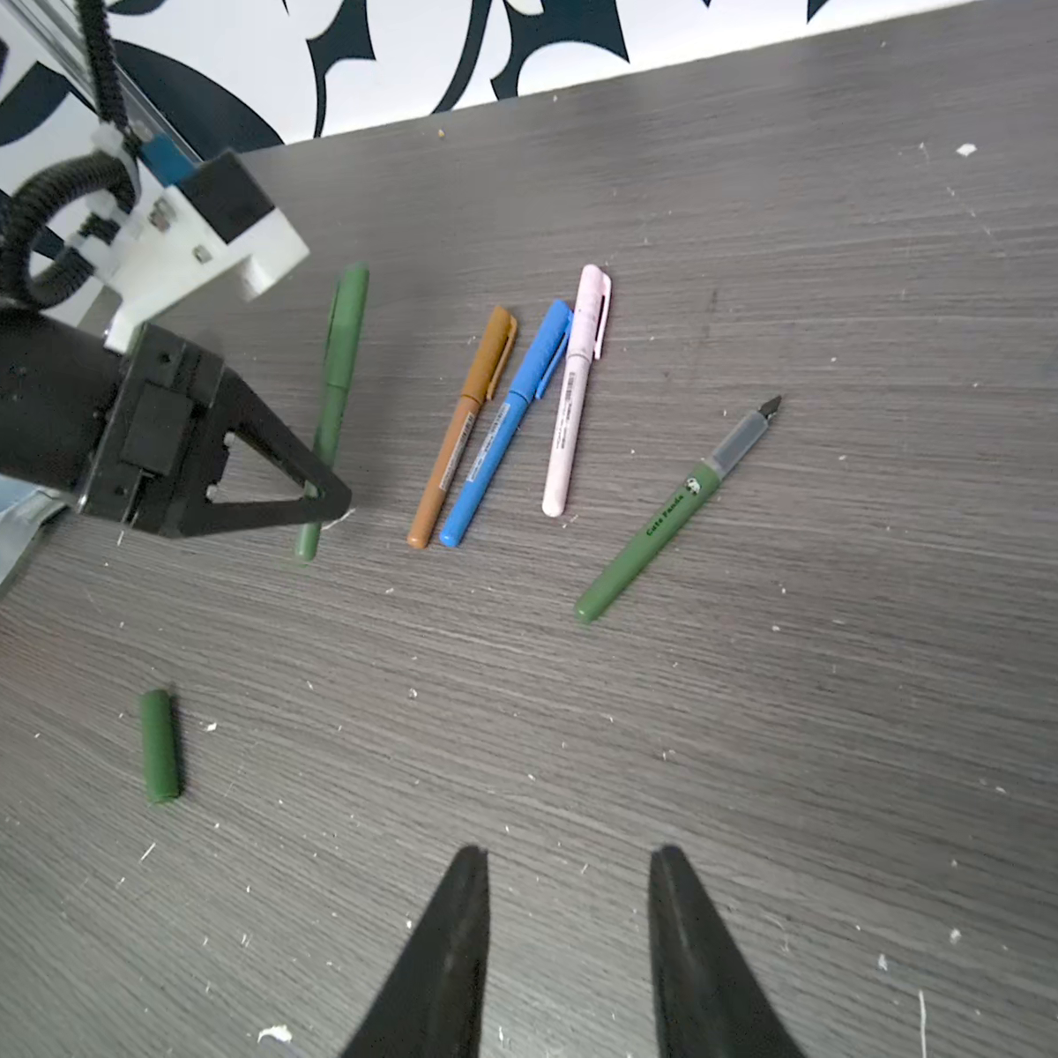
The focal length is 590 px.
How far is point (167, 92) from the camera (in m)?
0.599
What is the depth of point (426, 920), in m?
0.078
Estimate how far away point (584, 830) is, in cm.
21.9
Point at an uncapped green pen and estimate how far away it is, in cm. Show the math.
Position in the image: (669, 523)
Endpoints: (580, 619), (779, 397)
Size in the image = √((779 - 580)² + (619 - 397)²) = 298 px
True size ≈ 12.4 cm
Distance = focal length × true size / size in the image = 590 × 12.4 / 298 = 24.6 cm
